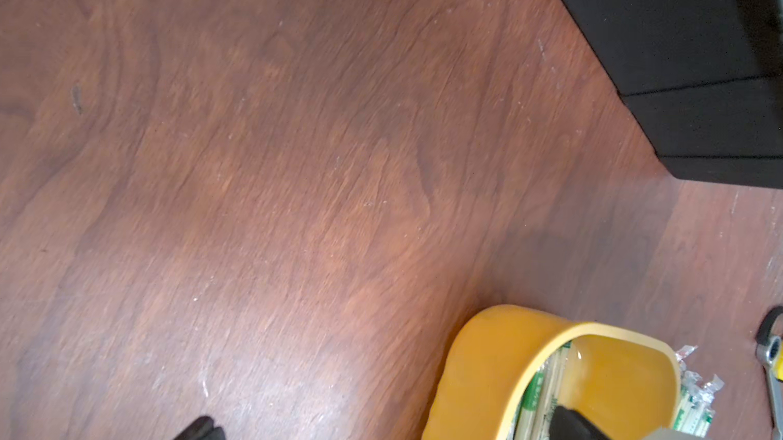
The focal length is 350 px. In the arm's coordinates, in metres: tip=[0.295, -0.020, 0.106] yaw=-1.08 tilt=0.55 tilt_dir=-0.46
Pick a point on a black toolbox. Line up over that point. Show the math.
Black toolbox: at (729, 8)
Where the gripper would land: (310, 300)
Error right in the picture ≈ 0.180 m
Error up in the picture ≈ 0.132 m
Picture right, in the arm's axes = (cos(yaw), sin(yaw)) = (cos(-1.08), sin(-1.08)) = (0.471, -0.882)
Picture up, in the arm's axes = (-sin(yaw), cos(yaw)) = (0.882, 0.471)
Move = error right × picture right + error up × picture up = 0.180 × (0.471, -0.882) + 0.132 × (0.882, 0.471) = (0.201, -0.097) m
Goal = tip + move = (0.295, -0.020) + (0.201, -0.097) = (0.496, -0.117) m
Length of the move = √(0.201² + (-0.097)²) = 0.223 m
Lined up already (within 0.02 m)? 0.223 ≥ 0.02, so no
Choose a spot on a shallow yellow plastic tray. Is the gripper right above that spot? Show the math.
Shallow yellow plastic tray: at (619, 386)
Where the gripper would land: (310, 300)
Error right in the picture ≈ 0.226 m
Error up in the picture ≈ -0.092 m
Picture right, in the arm's axes = (cos(yaw), sin(yaw)) = (cos(-1.08), sin(-1.08)) = (0.471, -0.882)
Picture up, in the arm's axes = (-sin(yaw), cos(yaw)) = (0.882, 0.471)
Move = error right × picture right + error up × picture up = 0.226 × (0.471, -0.882) + (-0.092) × (0.882, 0.471) = (0.025, -0.243) m
Goal = tip + move = (0.295, -0.020) + (0.025, -0.243) = (0.320, -0.263) m
Length of the move = √(0.025² + (-0.243)²) = 0.244 m
Lined up (within 0.02 m)? 0.244 ≥ 0.02, so no
